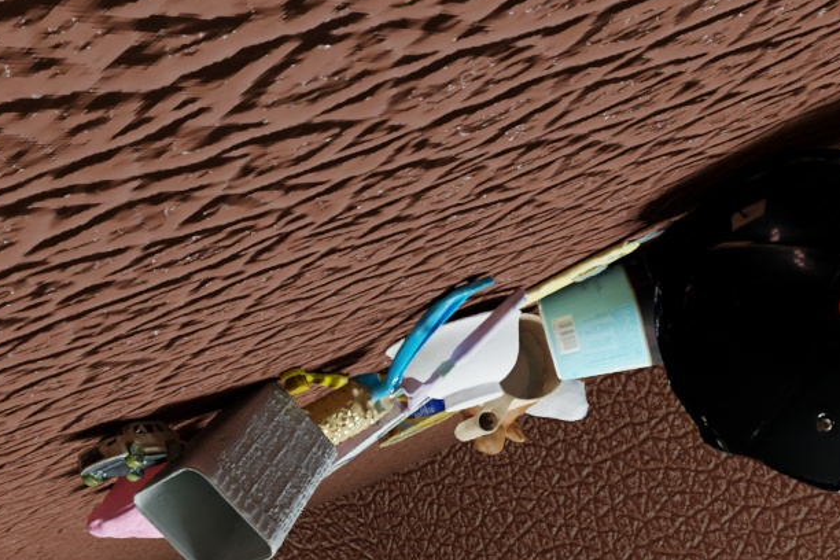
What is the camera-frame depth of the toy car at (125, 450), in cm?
86.0
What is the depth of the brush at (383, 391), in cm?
96.2
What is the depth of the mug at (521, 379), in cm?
121.2
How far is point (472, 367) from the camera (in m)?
1.02
